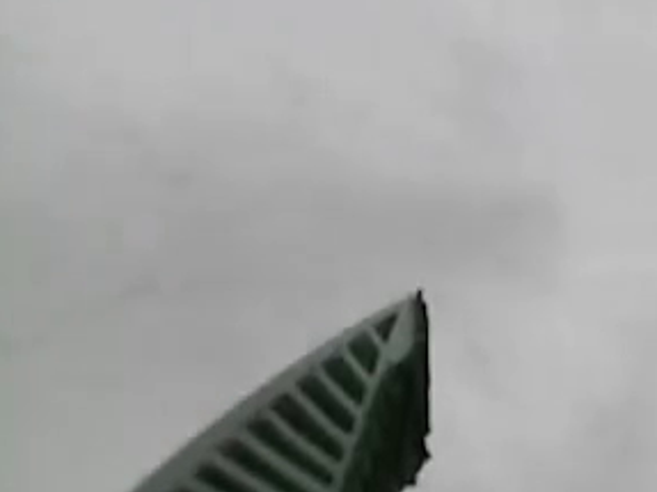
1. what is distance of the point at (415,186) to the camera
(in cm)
Roughly 16.0 centimeters.
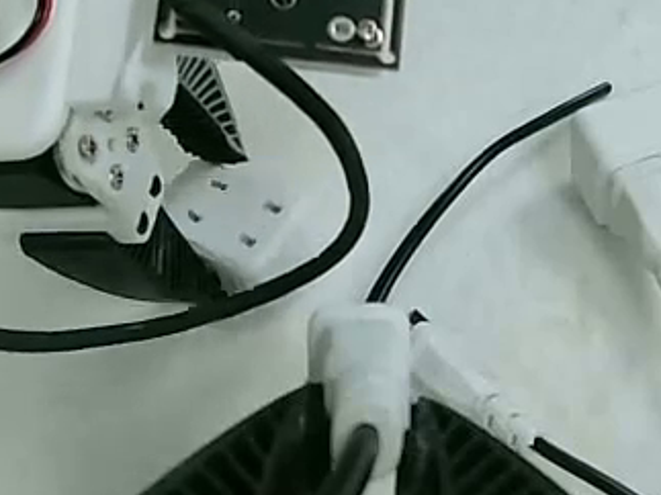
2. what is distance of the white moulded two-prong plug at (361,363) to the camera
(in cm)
Roughly 12.8 centimeters.
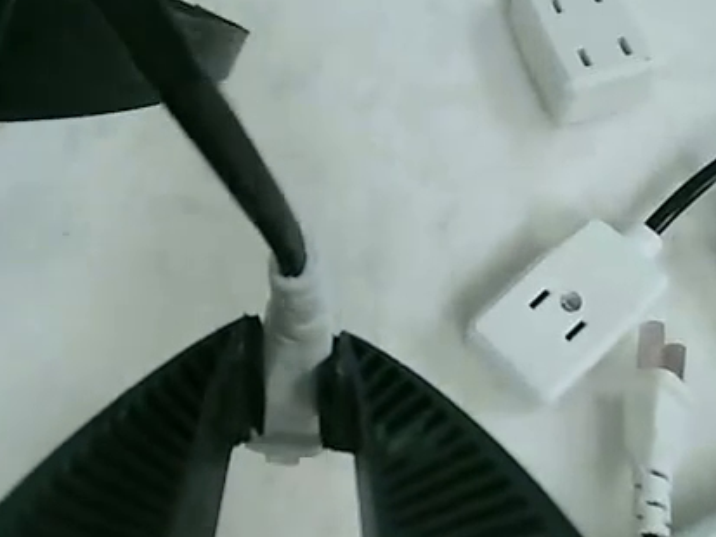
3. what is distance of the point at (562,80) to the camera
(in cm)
Roughly 23.0 centimeters.
